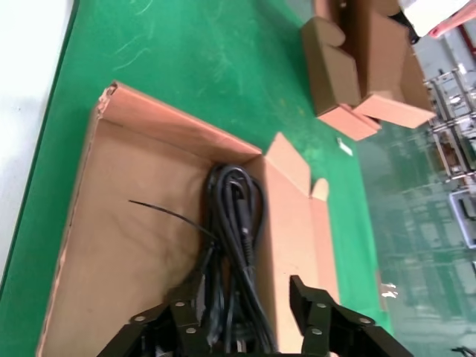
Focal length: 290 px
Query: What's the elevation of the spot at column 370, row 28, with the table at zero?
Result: 6.6in
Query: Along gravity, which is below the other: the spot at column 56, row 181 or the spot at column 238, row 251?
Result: The spot at column 56, row 181
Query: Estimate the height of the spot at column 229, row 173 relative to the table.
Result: 2.0in
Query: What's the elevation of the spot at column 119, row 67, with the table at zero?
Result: 0.0in
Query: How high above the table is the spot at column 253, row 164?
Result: 1.5in
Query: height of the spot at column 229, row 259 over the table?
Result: 1.7in
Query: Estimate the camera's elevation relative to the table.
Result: 9.8in
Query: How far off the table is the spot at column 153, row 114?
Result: 1.4in
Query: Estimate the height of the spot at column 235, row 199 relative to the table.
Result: 1.9in
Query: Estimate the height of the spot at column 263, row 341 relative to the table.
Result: 2.3in
